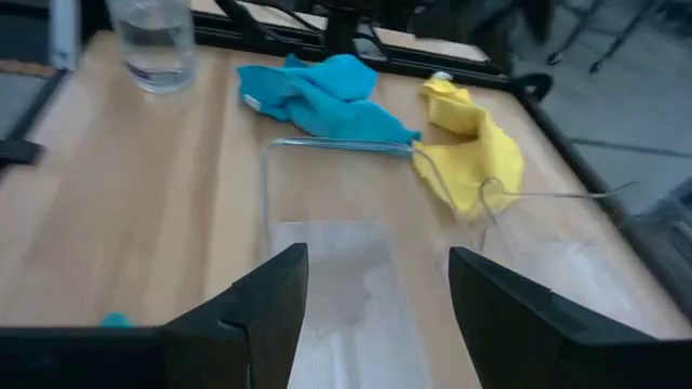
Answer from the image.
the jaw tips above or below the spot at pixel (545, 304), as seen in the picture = above
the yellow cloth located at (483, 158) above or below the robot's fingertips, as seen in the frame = above
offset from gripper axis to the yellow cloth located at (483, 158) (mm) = 158 to the right; 54 down
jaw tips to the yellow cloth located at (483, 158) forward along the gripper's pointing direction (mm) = 333
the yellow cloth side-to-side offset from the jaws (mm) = 158 to the right
